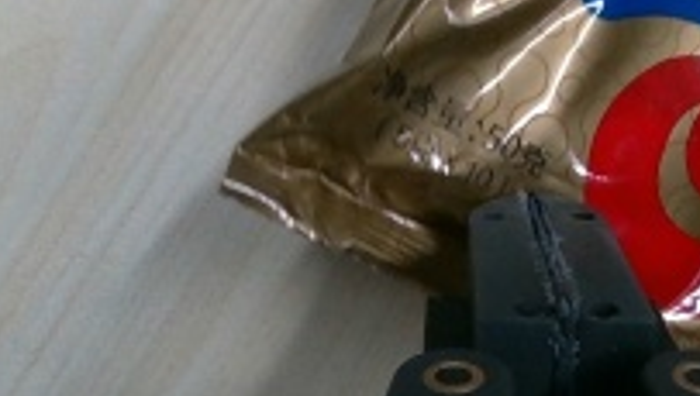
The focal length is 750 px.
In this image, the depth of point column 156, row 163 is roughly 132 millimeters.
Along the camera's viewing axis, point column 312, row 22 is 143 millimeters out.
A straight line from point column 318, row 1 to point column 229, row 132 would be 31 millimeters long.
Point column 260, row 383 has a depth from the camera of 120 millimeters.
